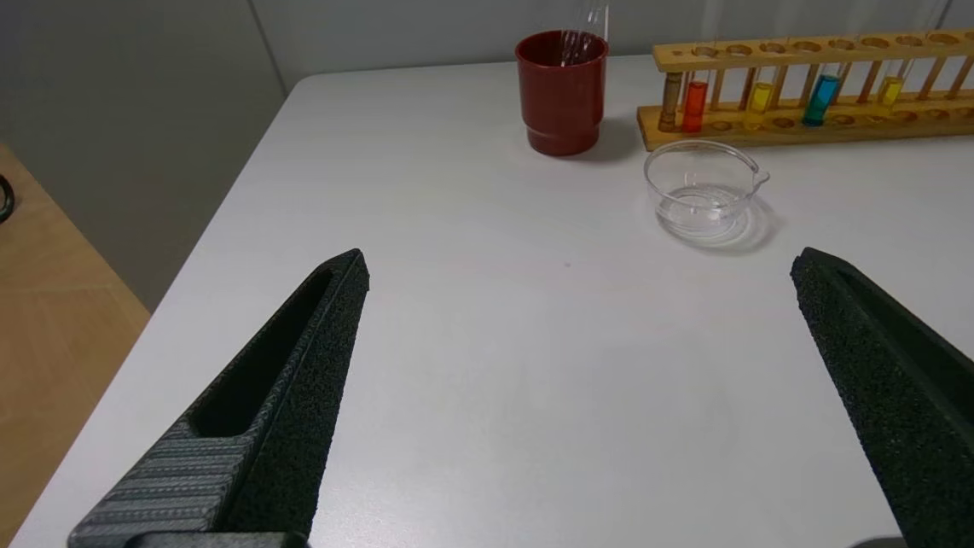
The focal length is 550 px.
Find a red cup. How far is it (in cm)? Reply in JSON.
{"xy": [559, 89], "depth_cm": 46.9}
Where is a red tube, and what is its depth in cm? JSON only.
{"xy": [695, 91], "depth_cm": 49.4}
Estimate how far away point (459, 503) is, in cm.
29.1
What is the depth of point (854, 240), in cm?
41.8
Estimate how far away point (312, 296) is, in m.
0.10
